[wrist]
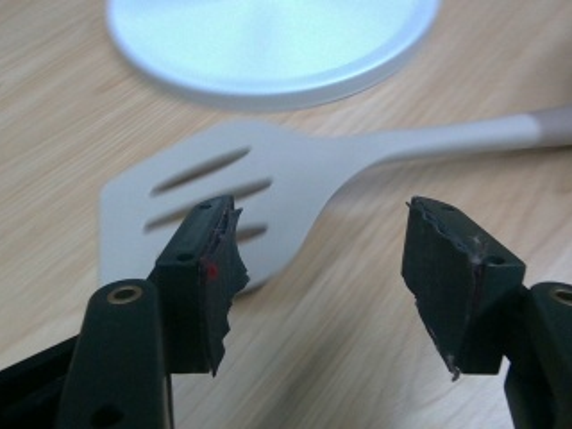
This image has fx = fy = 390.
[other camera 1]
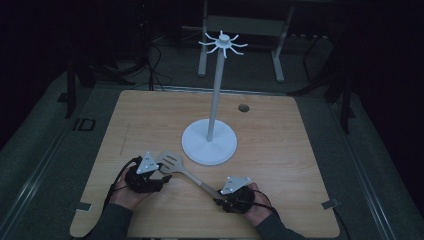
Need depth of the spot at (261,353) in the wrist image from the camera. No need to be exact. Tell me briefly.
Around 6 inches.
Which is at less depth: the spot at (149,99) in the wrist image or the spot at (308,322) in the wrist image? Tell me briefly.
The spot at (308,322) in the wrist image is nearer.
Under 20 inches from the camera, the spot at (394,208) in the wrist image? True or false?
True
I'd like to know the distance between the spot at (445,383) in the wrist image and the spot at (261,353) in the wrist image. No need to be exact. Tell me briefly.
My estimate is 3 inches.
